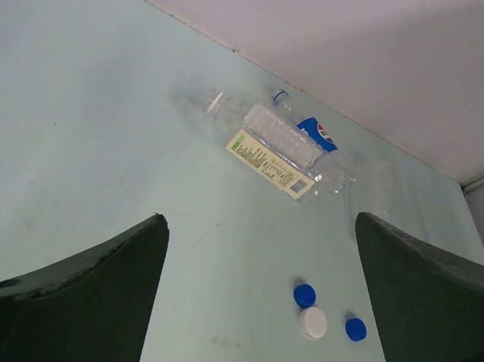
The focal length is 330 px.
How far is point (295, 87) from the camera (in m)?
0.74
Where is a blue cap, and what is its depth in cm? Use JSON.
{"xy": [303, 292], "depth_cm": 44.4}
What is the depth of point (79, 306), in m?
0.08
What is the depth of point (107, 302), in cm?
9.4
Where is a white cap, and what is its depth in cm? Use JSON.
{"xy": [312, 319], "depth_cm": 43.1}
